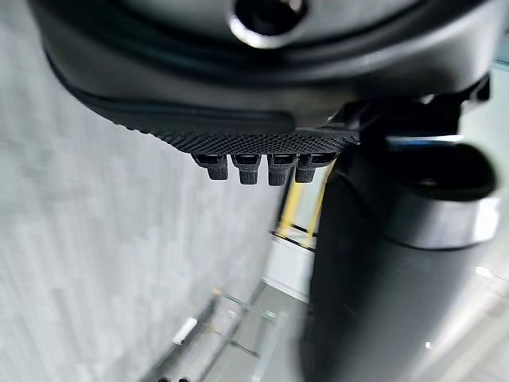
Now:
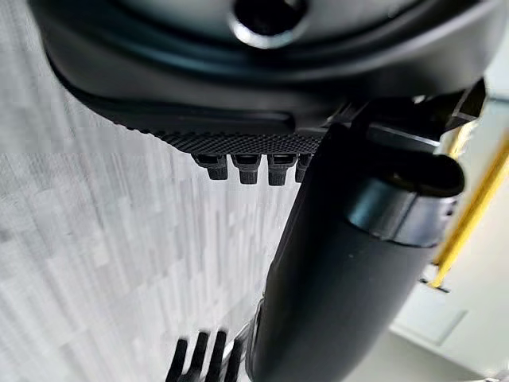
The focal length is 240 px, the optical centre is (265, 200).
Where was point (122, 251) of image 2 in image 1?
[118, 208]
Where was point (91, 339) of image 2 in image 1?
[83, 288]
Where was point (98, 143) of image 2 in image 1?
hidden
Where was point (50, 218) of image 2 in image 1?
[70, 168]
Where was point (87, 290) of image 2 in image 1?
[86, 240]
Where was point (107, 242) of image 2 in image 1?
[108, 198]
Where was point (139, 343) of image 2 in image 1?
[119, 301]
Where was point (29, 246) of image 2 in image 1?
[50, 190]
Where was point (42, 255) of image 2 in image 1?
[58, 201]
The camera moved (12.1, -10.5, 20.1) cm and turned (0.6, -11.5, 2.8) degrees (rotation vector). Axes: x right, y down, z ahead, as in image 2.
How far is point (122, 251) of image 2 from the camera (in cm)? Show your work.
Same point in image 1: (118, 208)
Lens distortion: small
Corrected for the turn = (118, 208) rotated by (-0.6, 11.5, -2.8) degrees = (178, 215)
Disparity in x = 178 - 122 = 56 px
Pixels from centre = 178 - 265 = -87 px
Depth = (focal length * move right - pixels from centre * move ahead) / disparity = (240 * 12.1 - (-87) * 20.1) / 56 = (2904 - (-1748.7)) / 56 = 4652.7 / 56 = 83.1 cm
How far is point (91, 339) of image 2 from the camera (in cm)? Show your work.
Same point in image 1: (83, 288)
Lens distortion: small
Corrected for the turn = (83, 288) rotated by (-0.6, 11.5, -2.8) degrees = (153, 287)
Disparity in x = 153 - 91 = 62 px
Pixels from centre = 153 - 265 = -112 px
Depth = (focal length * move right - pixels from centre * move ahead) / disparity = (240 * 12.1 - (-112) * 20.1) / 62 = (2904 - (-2251.2)) / 62 = 5155.2 / 62 = 83.1 cm
